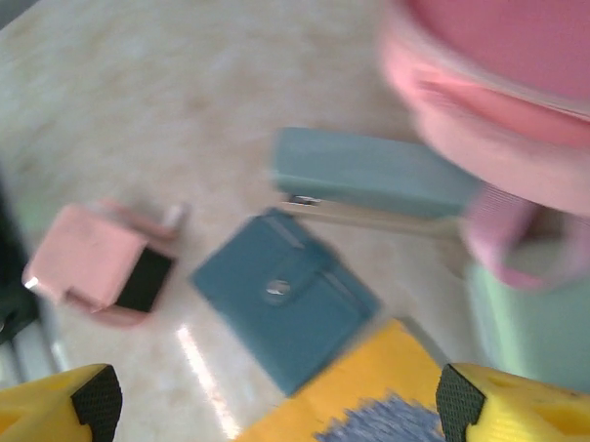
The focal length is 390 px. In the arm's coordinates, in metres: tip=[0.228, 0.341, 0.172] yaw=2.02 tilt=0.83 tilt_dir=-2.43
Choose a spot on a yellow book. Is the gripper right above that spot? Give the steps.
Yellow book: pixel (356, 421)
Where the gripper would land: (345, 377)
Gap right in the image ≈ 0.004 m
Gap up in the image ≈ -0.023 m
Image right, in the arm's axes = (cos(yaw), sin(yaw)) = (cos(2.02), sin(2.02)) = (-0.434, 0.901)
Image up, in the arm's axes = (-sin(yaw), cos(yaw)) = (-0.901, -0.434)
Move = gap right * image right + gap up * image up = 0.004 * (-0.434, 0.901) + (-0.023) * (-0.901, -0.434) = (0.019, 0.014) m
New position = tip + move = (0.228, 0.341) + (0.019, 0.014) = (0.247, 0.355) m
Length of the move = sqrt(0.019^2 + 0.014^2) = 0.024 m
Lined up (within 0.02 m)? 0.024 >= 0.02, so no
